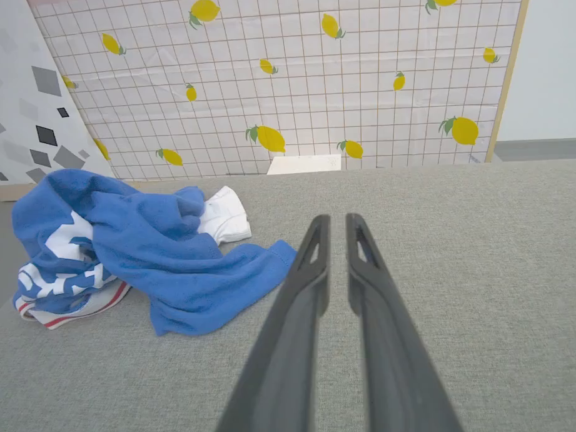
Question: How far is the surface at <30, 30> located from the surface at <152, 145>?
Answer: Going straight from the surface at <30, 30> to the surface at <152, 145> covers 41.6 cm.

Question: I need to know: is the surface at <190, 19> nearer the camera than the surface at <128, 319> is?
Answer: No.

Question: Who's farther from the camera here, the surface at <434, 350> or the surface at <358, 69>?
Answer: Ranking the surface at <434, 350> and the surface at <358, 69> by depth, the farther comes out as the surface at <358, 69>.

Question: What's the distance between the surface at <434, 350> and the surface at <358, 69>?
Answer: The distance separating the surface at <434, 350> and the surface at <358, 69> is roughly 76.1 cm.

